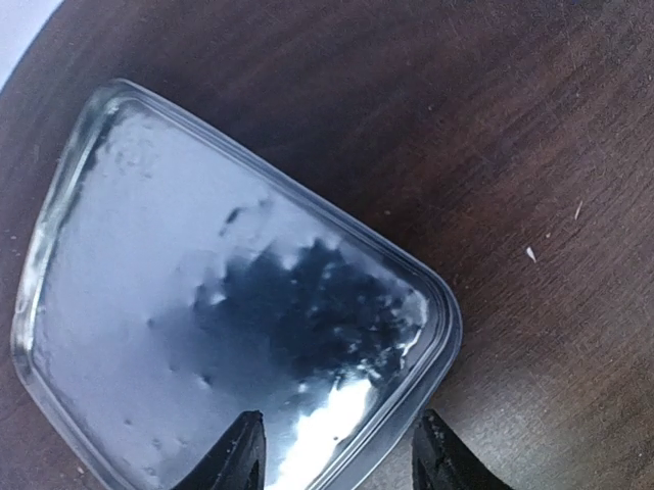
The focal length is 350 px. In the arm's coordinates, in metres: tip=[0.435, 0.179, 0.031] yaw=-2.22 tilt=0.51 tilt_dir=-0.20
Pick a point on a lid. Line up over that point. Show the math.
Lid: pixel (196, 293)
Spot straight below the gripper: (351, 401)
Gap right in the image ≈ -0.058 m
Gap up in the image ≈ 0.037 m
Image right, in the arm's axes = (cos(yaw), sin(yaw)) = (cos(-2.22), sin(-2.22)) = (-0.605, -0.797)
Image up, in the arm's axes = (-sin(yaw), cos(yaw)) = (0.797, -0.605)
Move = gap right * image right + gap up * image up = -0.058 * (-0.605, -0.797) + 0.037 * (0.797, -0.605) = (0.065, 0.024) m
Target = tip + move = (0.435, 0.179) + (0.065, 0.024) = (0.500, 0.203) m
Distance to move = sqrt(0.065^2 + 0.024^2) = 0.069 m
Lined up already (within 0.02 m)? 0.069 >= 0.02, so no
